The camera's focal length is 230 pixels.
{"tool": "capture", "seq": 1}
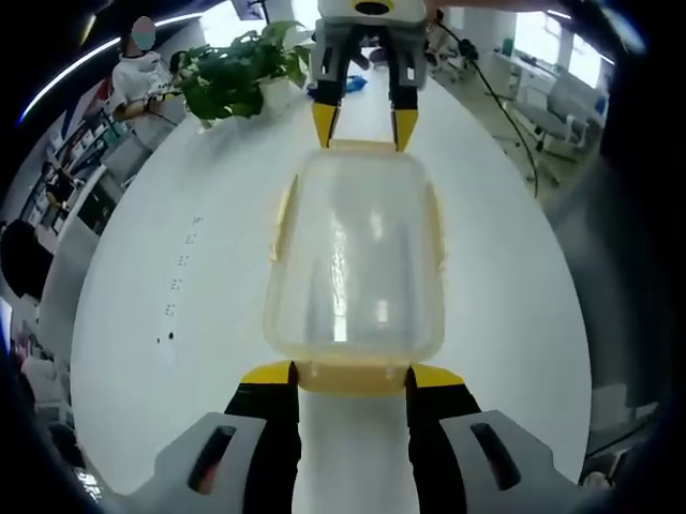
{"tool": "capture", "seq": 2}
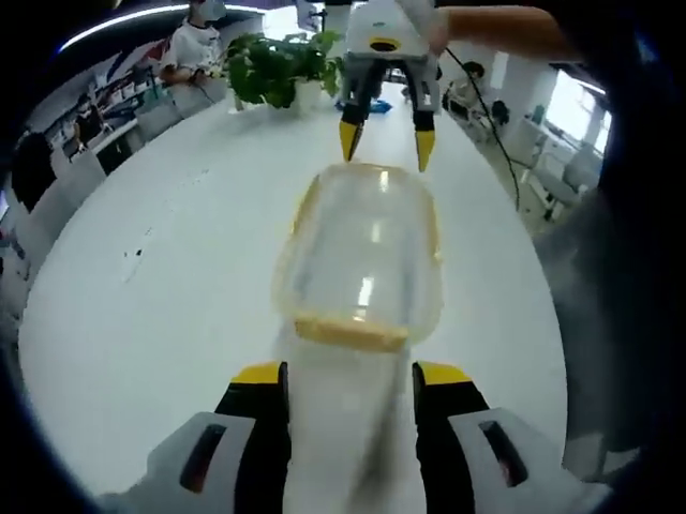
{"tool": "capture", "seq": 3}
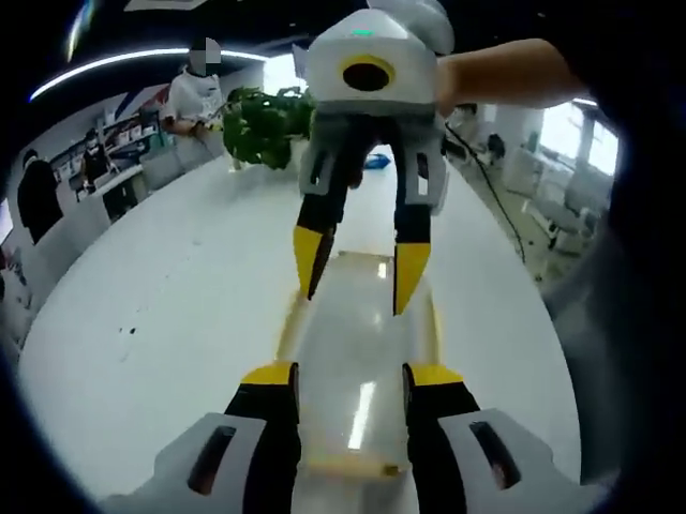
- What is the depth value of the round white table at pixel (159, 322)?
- 0.215 m
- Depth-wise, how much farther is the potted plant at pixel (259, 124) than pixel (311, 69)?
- 0.378 m
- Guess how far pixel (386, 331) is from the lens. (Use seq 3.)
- 0.232 m
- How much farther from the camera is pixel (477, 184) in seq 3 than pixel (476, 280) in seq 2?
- 2.632 m
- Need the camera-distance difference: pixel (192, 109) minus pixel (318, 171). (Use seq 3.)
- 0.655 m
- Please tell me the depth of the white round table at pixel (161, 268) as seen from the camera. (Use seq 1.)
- 0.293 m
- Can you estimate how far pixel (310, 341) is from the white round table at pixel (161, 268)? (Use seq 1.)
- 0.320 m
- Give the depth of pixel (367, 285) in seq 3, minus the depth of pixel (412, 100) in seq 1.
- 0.131 m
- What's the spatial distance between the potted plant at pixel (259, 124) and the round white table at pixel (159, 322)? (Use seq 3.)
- 0.486 m
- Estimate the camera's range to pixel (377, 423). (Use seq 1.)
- 0.172 m
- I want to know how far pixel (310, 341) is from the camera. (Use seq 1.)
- 0.179 m
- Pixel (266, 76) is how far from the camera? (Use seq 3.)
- 3.920 m
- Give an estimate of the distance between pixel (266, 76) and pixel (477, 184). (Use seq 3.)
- 5.219 m
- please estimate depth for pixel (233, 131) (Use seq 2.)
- 0.490 m
